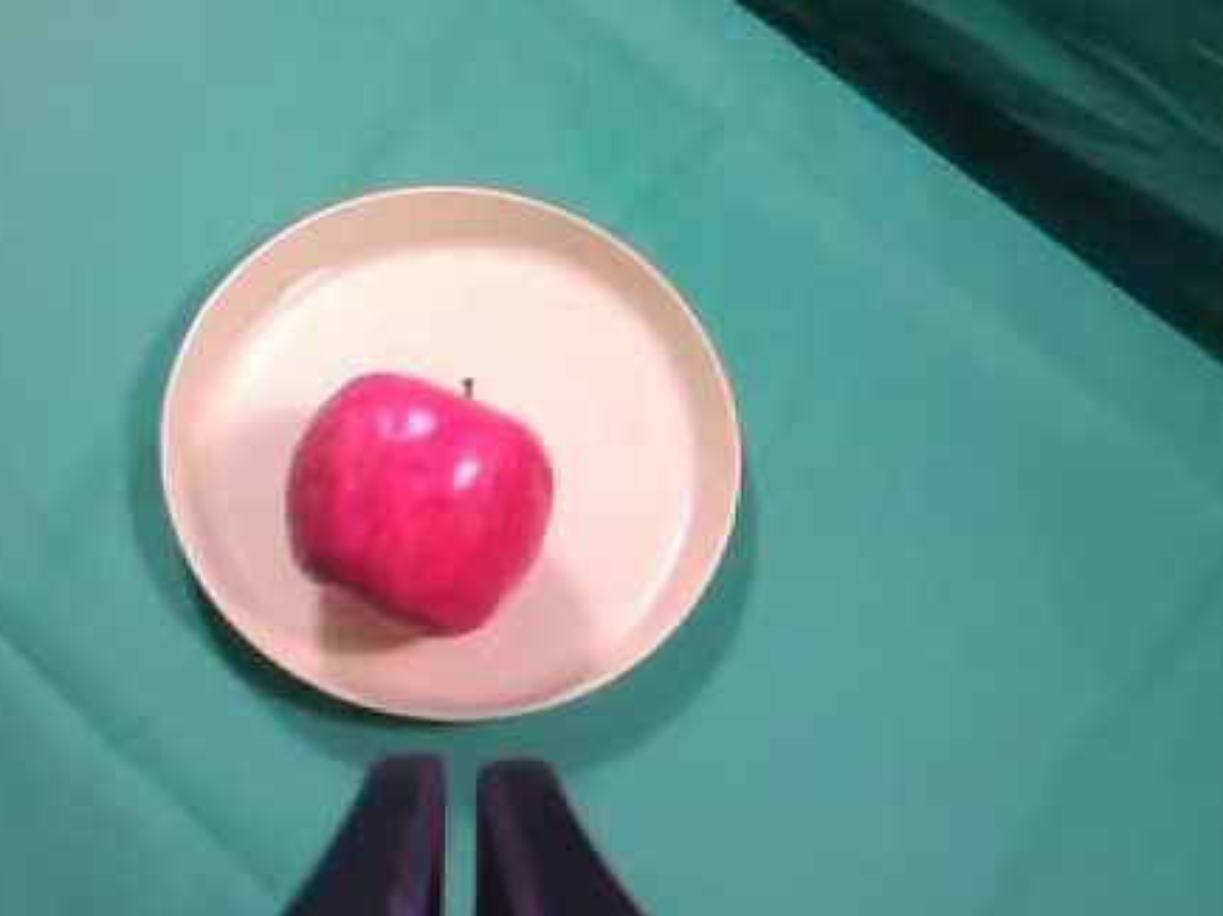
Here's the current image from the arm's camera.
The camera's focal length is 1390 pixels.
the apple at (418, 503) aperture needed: 8 cm
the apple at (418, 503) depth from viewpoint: 39 cm
